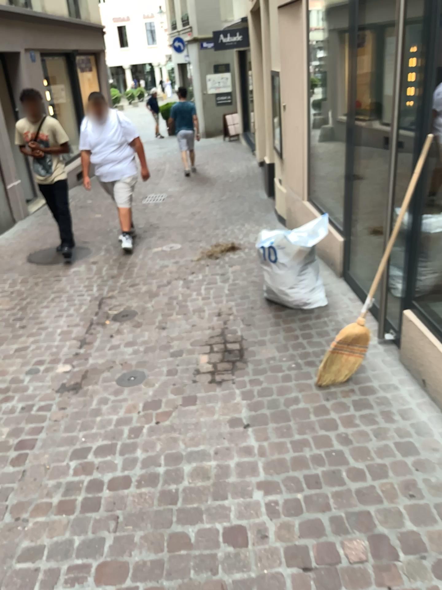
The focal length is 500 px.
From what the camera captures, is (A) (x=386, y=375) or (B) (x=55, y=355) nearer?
(A) (x=386, y=375)

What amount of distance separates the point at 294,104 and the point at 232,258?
157cm

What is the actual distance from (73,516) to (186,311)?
195 centimetres

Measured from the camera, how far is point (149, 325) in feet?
12.0

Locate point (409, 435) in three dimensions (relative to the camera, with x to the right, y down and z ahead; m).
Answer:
(0.86, 0.67, 2.26)

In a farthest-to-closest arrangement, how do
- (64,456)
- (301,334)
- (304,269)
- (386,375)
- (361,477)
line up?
(304,269) > (301,334) > (386,375) > (64,456) > (361,477)

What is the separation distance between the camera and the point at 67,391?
9.59ft

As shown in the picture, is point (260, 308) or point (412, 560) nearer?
point (412, 560)

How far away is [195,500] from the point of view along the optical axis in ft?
6.70

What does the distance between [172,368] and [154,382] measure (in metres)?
0.17

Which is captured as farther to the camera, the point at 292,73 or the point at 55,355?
the point at 292,73

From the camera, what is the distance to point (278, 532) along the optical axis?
73.2 inches

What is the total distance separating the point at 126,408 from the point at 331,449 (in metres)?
1.12

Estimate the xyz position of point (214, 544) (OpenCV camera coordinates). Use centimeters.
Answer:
(-2, 95, 184)

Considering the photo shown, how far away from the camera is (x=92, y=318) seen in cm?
388

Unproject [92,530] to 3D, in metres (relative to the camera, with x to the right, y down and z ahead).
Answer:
(-0.50, 0.95, 1.95)

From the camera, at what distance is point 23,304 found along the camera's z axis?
4246 millimetres

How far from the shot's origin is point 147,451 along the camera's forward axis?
235cm

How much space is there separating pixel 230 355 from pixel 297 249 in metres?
0.86

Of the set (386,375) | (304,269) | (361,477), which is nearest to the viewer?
(361,477)

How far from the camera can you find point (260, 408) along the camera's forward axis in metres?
2.57

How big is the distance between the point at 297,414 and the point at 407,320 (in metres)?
0.84

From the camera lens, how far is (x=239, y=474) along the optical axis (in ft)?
7.05
